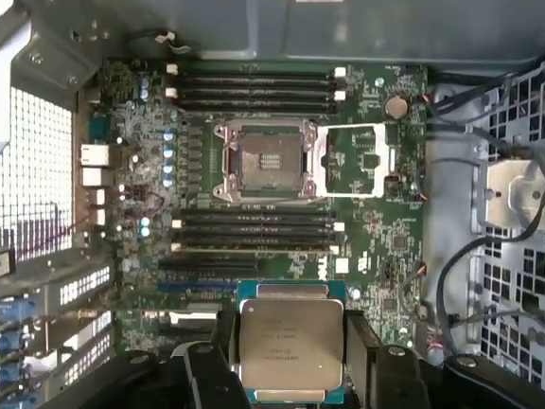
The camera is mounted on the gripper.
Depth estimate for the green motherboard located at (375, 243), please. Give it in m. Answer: Roughly 0.35m from the viewpoint.
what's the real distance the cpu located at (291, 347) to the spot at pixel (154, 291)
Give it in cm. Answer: roughly 22cm
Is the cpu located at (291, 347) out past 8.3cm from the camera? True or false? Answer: true
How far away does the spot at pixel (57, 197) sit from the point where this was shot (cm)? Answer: About 28cm from the camera.
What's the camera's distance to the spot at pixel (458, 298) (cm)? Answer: About 37cm from the camera.
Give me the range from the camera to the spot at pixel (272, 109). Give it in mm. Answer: Roughly 340mm from the viewpoint.
